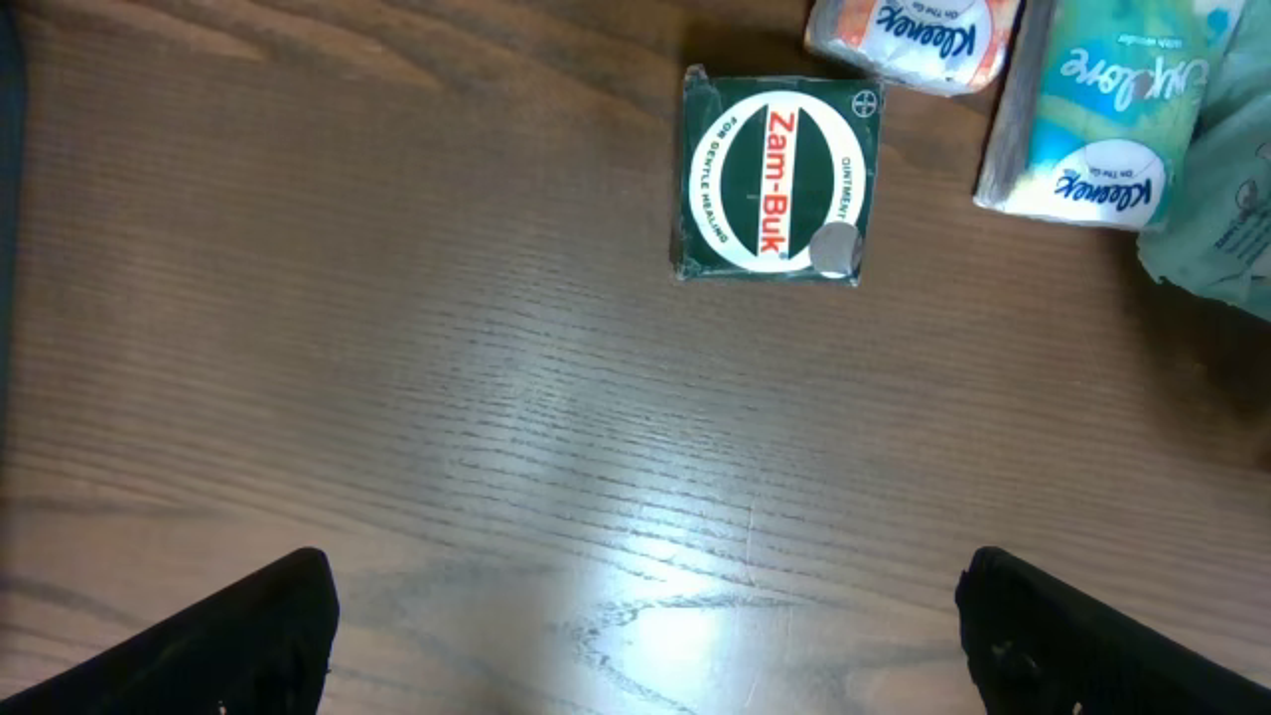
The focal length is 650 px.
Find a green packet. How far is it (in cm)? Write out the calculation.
Location: (779, 165)
Endpoints: (767, 278), (785, 78)
Apparent size = √((785 - 767)² + (278 - 78)²) = 201 px
Physical size ≈ 6.0 cm
Distance from the camera = focal length × physical size / apparent size = 650 × 6.0 / 201 = 19.4 cm
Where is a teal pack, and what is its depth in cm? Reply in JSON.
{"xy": [1212, 257], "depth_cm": 19.9}
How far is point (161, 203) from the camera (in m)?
0.232
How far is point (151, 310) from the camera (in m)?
0.243
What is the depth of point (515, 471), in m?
0.258
